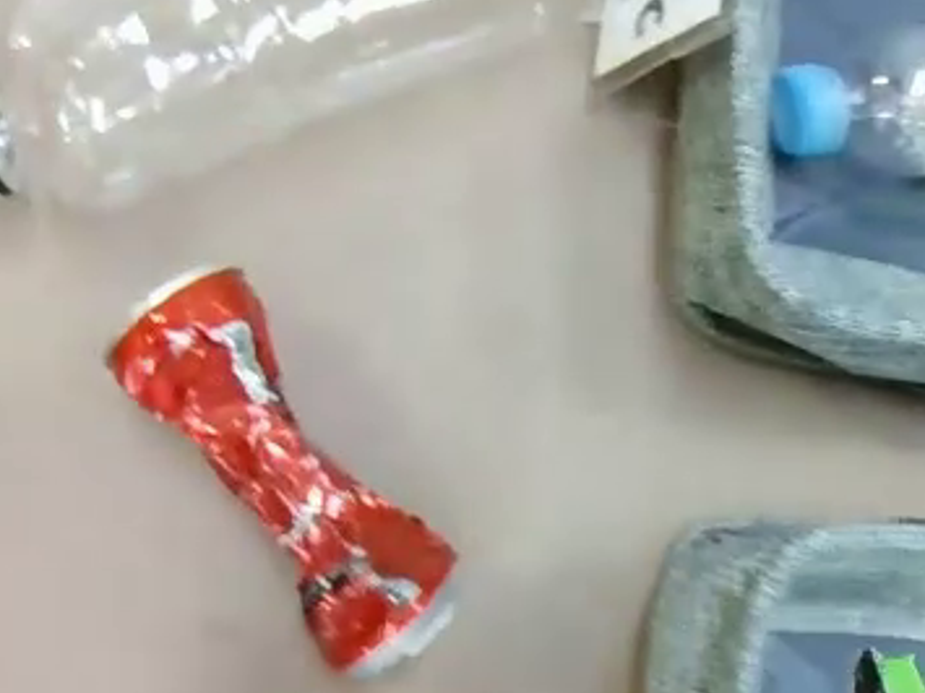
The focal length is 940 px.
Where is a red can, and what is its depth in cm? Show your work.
Location: (285, 472)
Edges: (157, 292), (421, 648)
Size in the image = √((421 - 157)² + (648 - 292)²) = 443 px
True size ≈ 12.8 cm
Distance = focal length × true size / size in the image = 940 × 12.8 / 443 = 27.2 cm
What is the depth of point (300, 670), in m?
0.300
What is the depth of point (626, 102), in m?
0.327
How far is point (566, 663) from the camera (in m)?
0.313
